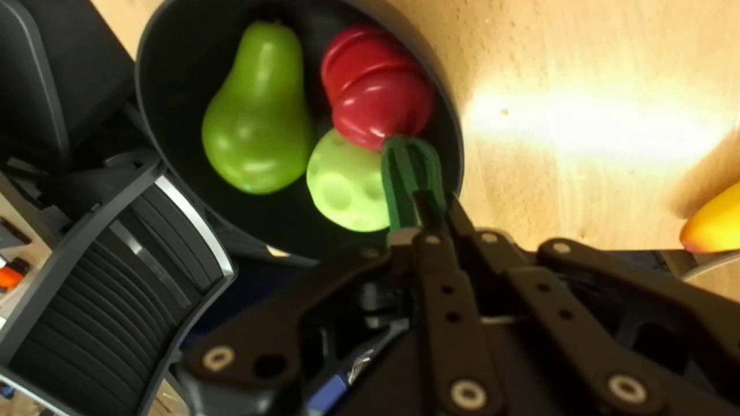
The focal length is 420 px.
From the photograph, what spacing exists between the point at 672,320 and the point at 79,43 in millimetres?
1270

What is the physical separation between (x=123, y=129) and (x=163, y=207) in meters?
0.49

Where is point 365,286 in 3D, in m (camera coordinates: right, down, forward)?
(-0.002, 0.020, 0.114)

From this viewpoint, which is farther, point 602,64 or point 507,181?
point 507,181

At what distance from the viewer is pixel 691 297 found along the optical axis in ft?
0.32

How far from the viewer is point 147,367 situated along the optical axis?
1088mm

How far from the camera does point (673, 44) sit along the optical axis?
192 mm

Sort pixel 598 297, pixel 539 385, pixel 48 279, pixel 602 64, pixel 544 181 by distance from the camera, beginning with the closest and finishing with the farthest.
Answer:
pixel 539 385 < pixel 598 297 < pixel 602 64 < pixel 544 181 < pixel 48 279

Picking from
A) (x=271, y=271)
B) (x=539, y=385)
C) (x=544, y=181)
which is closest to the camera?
(x=539, y=385)

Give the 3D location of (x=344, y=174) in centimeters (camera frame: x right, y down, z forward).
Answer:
(-1.4, -1.8, 21.6)

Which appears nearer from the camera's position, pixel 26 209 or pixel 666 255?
pixel 666 255

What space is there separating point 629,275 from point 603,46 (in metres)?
0.14

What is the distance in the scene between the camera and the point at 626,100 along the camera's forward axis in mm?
214

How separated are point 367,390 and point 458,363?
1.7 cm

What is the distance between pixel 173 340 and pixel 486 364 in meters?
1.30

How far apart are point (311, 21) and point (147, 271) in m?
1.09

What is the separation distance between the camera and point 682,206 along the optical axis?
0.24 meters

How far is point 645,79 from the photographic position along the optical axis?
0.20 m

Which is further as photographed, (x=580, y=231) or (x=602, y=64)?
(x=580, y=231)

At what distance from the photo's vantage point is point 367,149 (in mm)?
214

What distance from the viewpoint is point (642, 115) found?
216mm

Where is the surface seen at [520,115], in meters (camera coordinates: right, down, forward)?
(0.082, -0.053, 0.235)

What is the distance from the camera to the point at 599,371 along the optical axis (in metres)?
0.07
